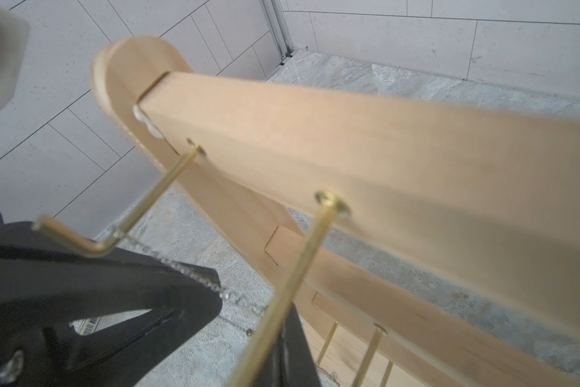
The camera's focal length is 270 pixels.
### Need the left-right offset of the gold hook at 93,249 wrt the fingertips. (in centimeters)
left by 4.0

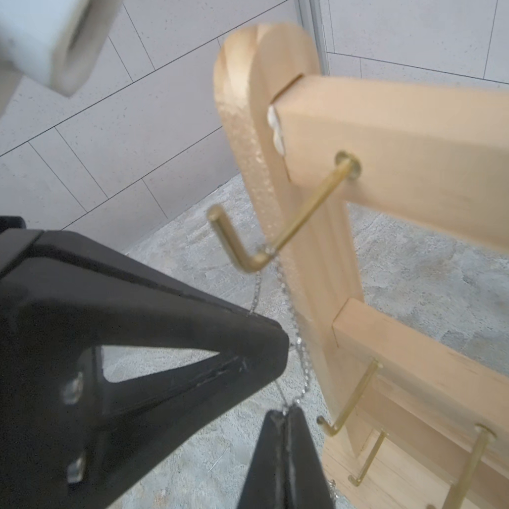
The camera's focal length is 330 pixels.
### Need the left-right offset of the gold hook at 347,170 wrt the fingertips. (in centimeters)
right by 1.3

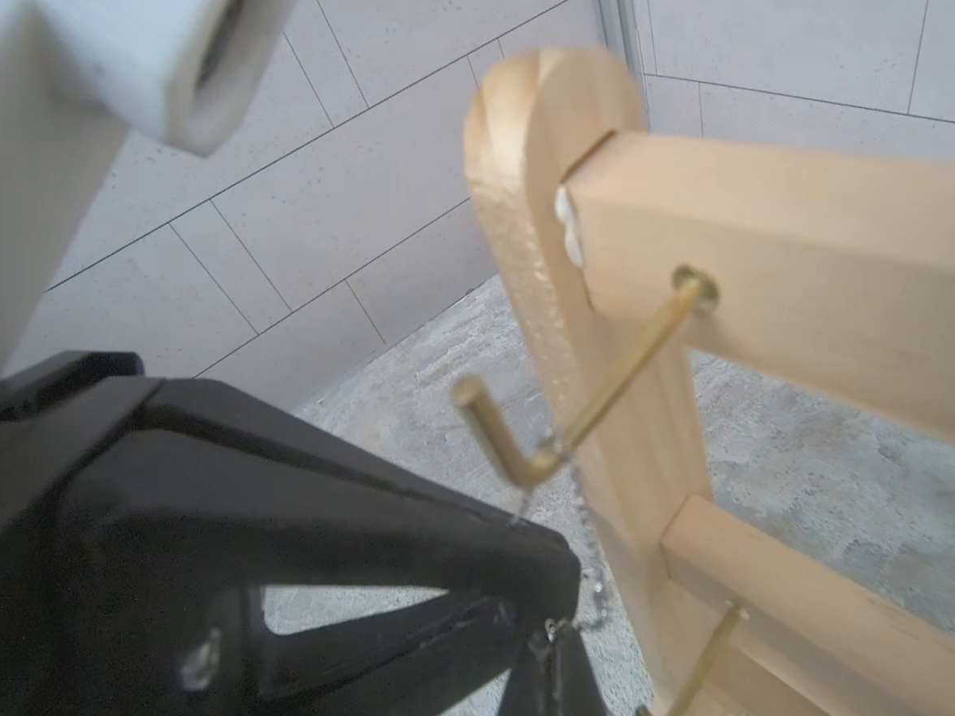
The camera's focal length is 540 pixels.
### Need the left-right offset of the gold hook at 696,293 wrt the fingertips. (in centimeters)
right by 1.8

